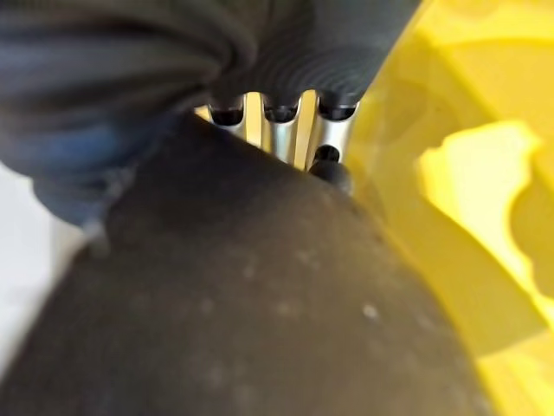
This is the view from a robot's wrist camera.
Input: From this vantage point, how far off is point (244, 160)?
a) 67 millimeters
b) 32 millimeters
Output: a
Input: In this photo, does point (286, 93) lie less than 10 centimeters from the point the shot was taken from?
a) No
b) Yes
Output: b
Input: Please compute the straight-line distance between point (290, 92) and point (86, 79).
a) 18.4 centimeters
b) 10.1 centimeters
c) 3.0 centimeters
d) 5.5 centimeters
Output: d
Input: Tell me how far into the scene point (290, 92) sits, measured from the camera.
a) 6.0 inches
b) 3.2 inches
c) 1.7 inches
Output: b
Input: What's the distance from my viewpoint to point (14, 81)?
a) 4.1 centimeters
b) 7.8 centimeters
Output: a
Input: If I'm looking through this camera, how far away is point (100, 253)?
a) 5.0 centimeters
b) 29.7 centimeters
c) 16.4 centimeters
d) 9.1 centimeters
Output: a
